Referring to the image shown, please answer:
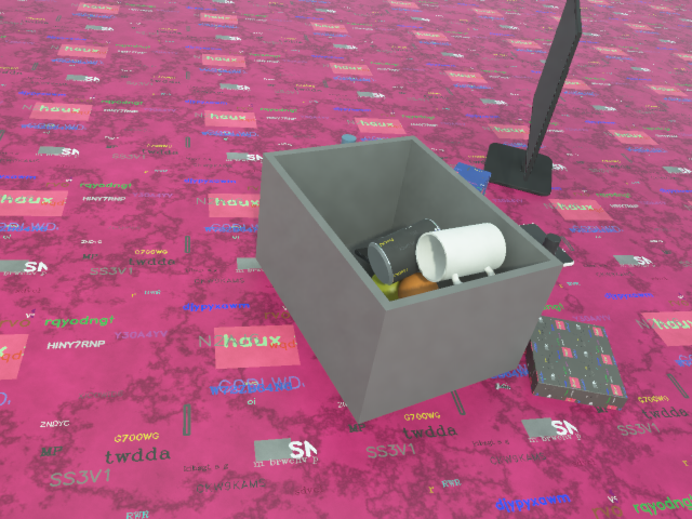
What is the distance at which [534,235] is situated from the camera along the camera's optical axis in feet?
4.367

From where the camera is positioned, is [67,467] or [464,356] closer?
[67,467]

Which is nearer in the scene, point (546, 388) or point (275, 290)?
point (546, 388)

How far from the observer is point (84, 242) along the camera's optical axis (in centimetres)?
111.0

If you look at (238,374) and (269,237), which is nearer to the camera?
(238,374)

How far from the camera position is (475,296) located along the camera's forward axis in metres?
0.822

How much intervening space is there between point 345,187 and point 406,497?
553 millimetres

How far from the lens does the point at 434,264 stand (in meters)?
0.960

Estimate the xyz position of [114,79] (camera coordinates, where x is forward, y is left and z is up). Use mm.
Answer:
(1665, 626, 486)

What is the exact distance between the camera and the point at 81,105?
1521mm

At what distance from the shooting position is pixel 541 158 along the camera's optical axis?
1.634 metres

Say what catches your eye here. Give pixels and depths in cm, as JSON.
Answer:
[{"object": "monitor", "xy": [511, 157], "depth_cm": 161.4}, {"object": "can", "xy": [398, 252], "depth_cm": 95.1}, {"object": "box", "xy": [573, 363], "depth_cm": 99.8}, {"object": "mug", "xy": [461, 252], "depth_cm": 89.9}]

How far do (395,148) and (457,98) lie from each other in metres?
0.875

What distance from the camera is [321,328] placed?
3.056ft

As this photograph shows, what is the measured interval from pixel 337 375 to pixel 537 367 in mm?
324

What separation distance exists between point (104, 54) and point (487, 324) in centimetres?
145.1

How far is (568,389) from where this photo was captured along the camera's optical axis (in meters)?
0.956

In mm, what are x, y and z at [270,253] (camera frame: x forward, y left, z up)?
(1067, 130, 10)
